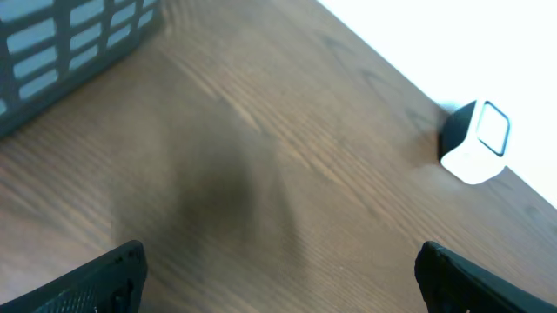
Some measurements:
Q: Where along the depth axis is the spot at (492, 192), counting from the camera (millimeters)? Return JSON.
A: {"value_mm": 532}
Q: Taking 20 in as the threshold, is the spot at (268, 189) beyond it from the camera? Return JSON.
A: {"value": false}
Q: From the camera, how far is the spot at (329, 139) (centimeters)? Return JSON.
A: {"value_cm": 37.3}
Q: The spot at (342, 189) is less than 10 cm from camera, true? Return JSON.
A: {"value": false}
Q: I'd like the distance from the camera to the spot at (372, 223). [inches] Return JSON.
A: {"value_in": 13.6}
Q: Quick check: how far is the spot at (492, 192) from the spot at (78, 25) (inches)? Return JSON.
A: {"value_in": 25.8}
